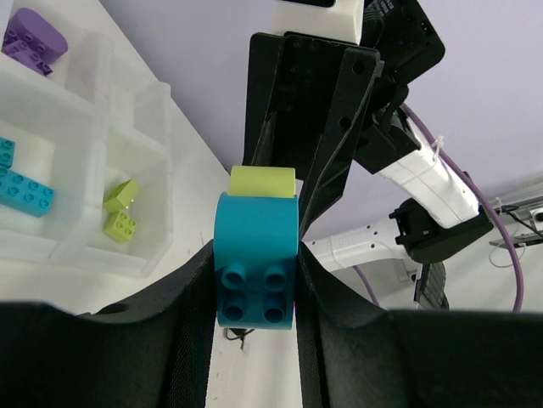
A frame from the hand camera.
**Please give distance of the point at (431, 161) from the point at (377, 210). (Unit: centimeters)**
54.0cm

**Tell me: the point at (462, 286) or the point at (449, 40), which is nearer the camera?**
the point at (449, 40)

**Quick one: depth of the point at (377, 210)? (Unit: centimeters)**
90.1cm

**which is nearer, the point at (431, 161) or the point at (277, 320)**
the point at (277, 320)

**depth from camera for the point at (181, 83)
(Unit: centimeters)**
71.1cm

**Please report the distance between the lens and the point at (467, 54). (Unit: centimeters)**
60.9cm

**Give an estimate of the distance between the point at (467, 54) and the point at (449, 40). (Unit: centimeters)**
4.9cm

**What's the distance between the point at (277, 320) and the point at (462, 286)? (Unit: centimeters)**
124.2cm

